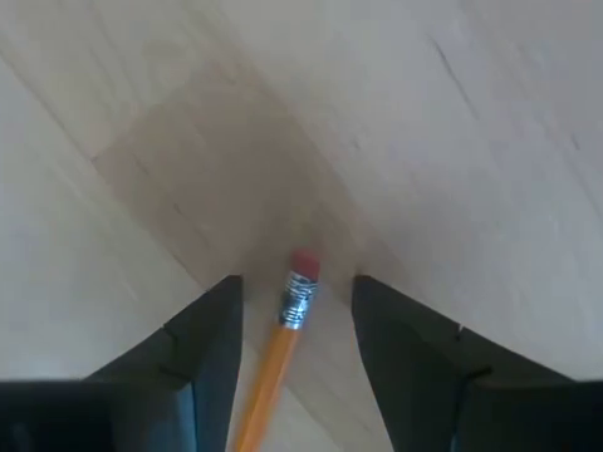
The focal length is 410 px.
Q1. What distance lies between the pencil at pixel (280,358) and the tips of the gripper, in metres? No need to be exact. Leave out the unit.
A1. 0.02

